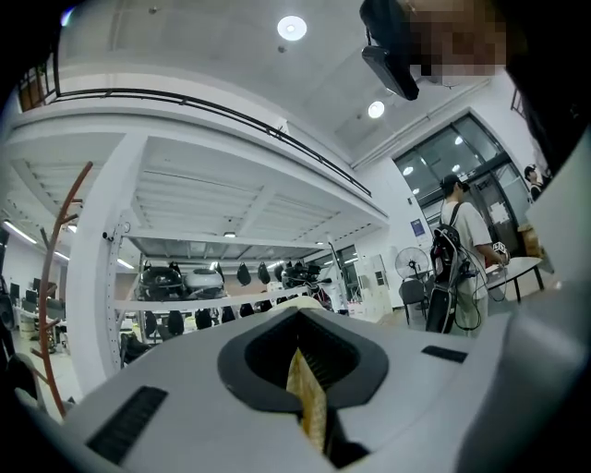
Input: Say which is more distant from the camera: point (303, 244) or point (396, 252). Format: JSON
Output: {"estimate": "point (396, 252)"}
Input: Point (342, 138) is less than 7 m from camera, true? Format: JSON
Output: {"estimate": true}
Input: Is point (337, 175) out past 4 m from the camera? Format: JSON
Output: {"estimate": false}
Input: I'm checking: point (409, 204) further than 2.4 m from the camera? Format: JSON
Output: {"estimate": true}
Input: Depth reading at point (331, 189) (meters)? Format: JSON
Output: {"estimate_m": 2.08}
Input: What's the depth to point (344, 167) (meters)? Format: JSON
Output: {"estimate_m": 4.40}
